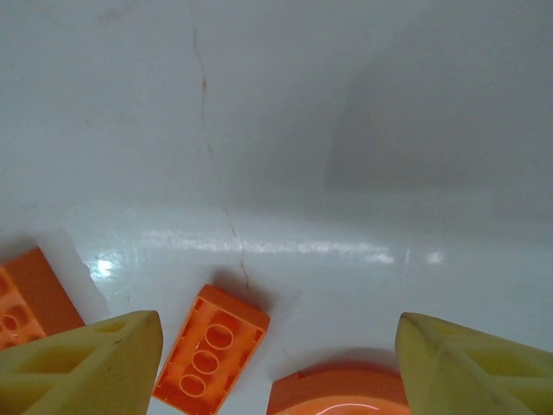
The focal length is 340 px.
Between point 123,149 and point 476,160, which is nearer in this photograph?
point 476,160

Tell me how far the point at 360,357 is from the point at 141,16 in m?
0.161

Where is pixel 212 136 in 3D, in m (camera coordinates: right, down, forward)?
(-0.024, -0.027, 0.128)

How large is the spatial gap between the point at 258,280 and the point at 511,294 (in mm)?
98

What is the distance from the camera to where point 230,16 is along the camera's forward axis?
0.375 ft

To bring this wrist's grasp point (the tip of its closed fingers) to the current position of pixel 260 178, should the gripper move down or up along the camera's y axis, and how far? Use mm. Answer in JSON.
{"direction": "up", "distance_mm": 45}

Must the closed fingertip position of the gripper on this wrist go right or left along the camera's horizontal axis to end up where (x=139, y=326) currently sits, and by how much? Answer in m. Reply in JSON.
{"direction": "left", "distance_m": 0.034}

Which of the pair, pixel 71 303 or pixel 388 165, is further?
pixel 71 303

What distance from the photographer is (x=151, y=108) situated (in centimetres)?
12.9

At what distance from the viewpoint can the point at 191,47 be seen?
0.119 metres

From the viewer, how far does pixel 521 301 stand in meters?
0.129

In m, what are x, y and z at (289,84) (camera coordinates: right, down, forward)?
(0.005, -0.043, 0.118)

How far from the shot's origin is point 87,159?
0.140 m

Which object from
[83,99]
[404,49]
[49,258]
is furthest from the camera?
[49,258]

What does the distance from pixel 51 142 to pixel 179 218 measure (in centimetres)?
6.2

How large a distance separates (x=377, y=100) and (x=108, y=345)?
0.105 meters

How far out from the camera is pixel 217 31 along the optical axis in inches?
4.58

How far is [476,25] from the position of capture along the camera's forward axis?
10.4 centimetres

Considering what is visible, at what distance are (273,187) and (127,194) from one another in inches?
2.46

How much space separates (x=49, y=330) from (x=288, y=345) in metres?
0.107

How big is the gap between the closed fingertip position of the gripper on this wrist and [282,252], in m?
0.047

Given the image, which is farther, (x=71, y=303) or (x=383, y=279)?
(x=71, y=303)

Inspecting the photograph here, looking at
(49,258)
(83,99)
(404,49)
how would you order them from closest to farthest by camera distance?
(404,49)
(83,99)
(49,258)

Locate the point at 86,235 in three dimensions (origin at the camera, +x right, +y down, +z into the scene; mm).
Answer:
(-85, 13, 152)

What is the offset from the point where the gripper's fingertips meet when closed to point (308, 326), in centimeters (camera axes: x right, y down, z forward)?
(1.3, 1.8, 5.4)

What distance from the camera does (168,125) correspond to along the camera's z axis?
13.0 centimetres

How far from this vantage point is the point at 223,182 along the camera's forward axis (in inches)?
5.25
